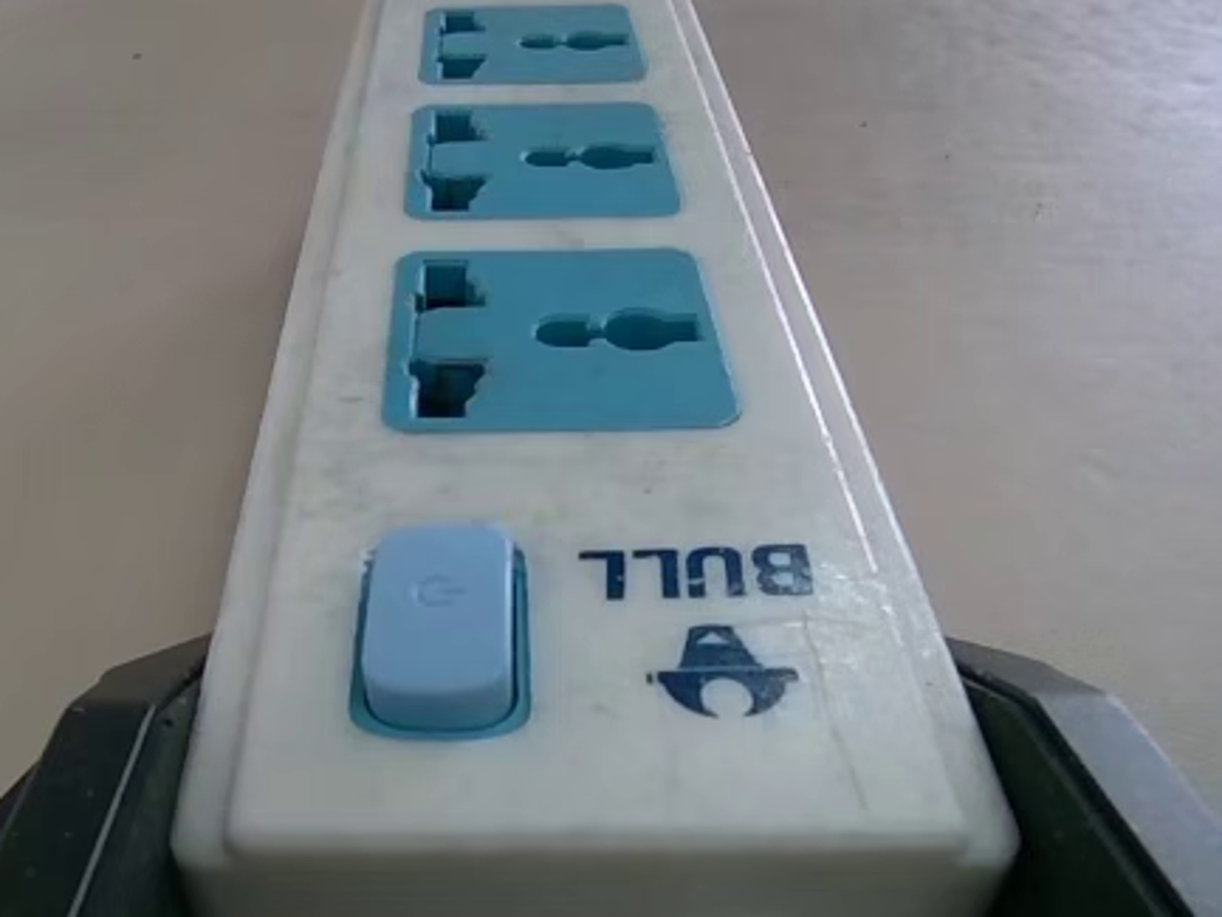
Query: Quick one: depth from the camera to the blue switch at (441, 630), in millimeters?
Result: 80
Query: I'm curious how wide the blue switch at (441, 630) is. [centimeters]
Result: 1.2
